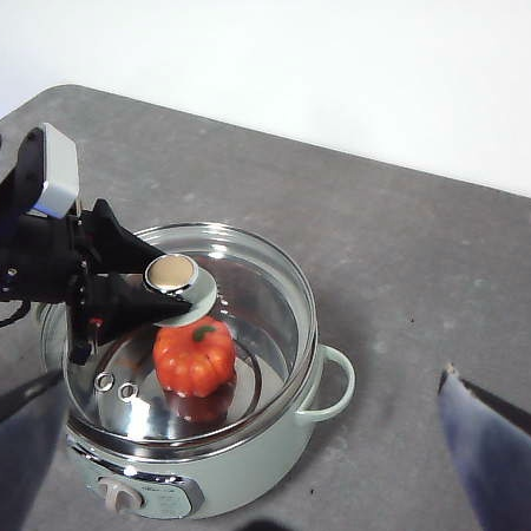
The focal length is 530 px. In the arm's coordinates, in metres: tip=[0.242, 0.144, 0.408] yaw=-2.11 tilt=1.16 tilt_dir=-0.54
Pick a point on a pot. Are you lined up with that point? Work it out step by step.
Pot: pixel (211, 473)
Where the gripper would land if lowered straight down: below the picture
Gap right in the picture ≈ -0.030 m
Gap up in the picture ≈ 0.109 m
Picture right, in the arm's axes = (cos(yaw), sin(yaw)) = (cos(-2.11), sin(-2.11)) = (-0.513, -0.858)
Picture up, in the arm's axes = (-sin(yaw), cos(yaw)) = (0.858, -0.513)
Move = gap right × picture right + gap up × picture up = -0.030 × (-0.513, -0.858) + 0.109 × (0.858, -0.513) = (0.109, -0.030) m
Goal = tip + move = (0.242, 0.144) + (0.109, -0.030) = (0.351, 0.114) m
Length of the move = √(0.109² + (-0.030)²) = 0.113 m
Lined up (within 0.02 m)? 0.113 ≥ 0.02, so no
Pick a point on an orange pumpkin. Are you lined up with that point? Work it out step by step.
Orange pumpkin: pixel (195, 355)
Where the gripper would land if lowered straight down: below the picture
Gap right in the picture ≈ -0.052 m
Gap up in the picture ≈ 0.219 m
Picture right, in the arm's axes = (cos(yaw), sin(yaw)) = (cos(-2.11), sin(-2.11)) = (-0.513, -0.858)
Picture up, in the arm's axes = (-sin(yaw), cos(yaw)) = (0.858, -0.513)
Move = gap right × picture right + gap up × picture up = -0.052 × (-0.513, -0.858) + 0.219 × (0.858, -0.513) = (0.215, -0.068) m
Goal = tip + move = (0.242, 0.144) + (0.215, -0.068) = (0.457, 0.076) m
Length of the move = √(0.215² + (-0.068)²) = 0.225 m
Lined up (within 0.02 m)? 0.225 ≥ 0.02, so no
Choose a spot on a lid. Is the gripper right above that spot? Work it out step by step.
Lid: pixel (263, 296)
Where the gripper would land if lowered straight down: below the picture
Gap right in the picture ≈ 0.011 m
Gap up in the picture ≈ 0.293 m
Picture right, in the arm's axes = (cos(yaw), sin(yaw)) = (cos(-2.11), sin(-2.11)) = (-0.513, -0.858)
Picture up, in the arm's axes = (-sin(yaw), cos(yaw)) = (0.858, -0.513)
Move = gap right × picture right + gap up × picture up = 0.011 × (-0.513, -0.858) + 0.293 × (0.858, -0.513) = (0.246, -0.160) m
Goal = tip + move = (0.242, 0.144) + (0.246, -0.160) = (0.488, -0.016) m
Length of the move = √(0.246² + (-0.160)²) = 0.293 m
Lined up (within 0.02 m)? 0.293 ≥ 0.02, so no
